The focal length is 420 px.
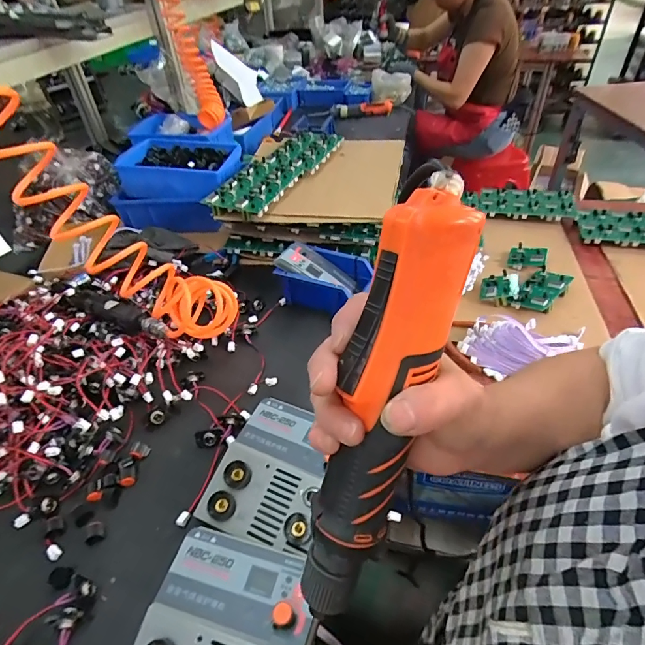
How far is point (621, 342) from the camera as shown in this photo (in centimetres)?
30.1

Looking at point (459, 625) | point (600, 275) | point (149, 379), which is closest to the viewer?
point (459, 625)

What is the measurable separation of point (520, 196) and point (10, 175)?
120.3cm

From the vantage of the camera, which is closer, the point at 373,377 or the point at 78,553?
the point at 373,377

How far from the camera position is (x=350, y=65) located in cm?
205.0

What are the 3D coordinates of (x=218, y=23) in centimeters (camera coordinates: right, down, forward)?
(-53.4, -153.4, 215.1)

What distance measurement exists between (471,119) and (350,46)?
0.889 m

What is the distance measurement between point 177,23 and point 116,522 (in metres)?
1.202

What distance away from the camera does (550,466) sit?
0.268m

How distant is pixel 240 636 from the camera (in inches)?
14.92

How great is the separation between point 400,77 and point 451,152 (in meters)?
0.633

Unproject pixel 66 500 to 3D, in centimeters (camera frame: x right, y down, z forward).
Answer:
(-31.0, 21.6, 51.0)

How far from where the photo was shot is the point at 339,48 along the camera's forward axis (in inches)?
88.22

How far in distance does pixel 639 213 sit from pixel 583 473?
97.1 centimetres

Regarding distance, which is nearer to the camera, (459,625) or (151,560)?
(459,625)

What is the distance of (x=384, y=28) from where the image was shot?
72.06 inches

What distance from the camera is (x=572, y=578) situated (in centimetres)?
19.7

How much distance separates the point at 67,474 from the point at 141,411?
0.380 feet

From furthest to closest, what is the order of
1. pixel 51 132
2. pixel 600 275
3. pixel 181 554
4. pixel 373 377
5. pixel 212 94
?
pixel 51 132 → pixel 212 94 → pixel 600 275 → pixel 181 554 → pixel 373 377

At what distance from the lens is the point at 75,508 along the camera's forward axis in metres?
0.497

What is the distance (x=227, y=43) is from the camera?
244.6cm

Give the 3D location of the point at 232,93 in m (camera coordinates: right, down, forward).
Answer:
(-0.313, -0.799, 1.464)

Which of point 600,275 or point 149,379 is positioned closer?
point 149,379
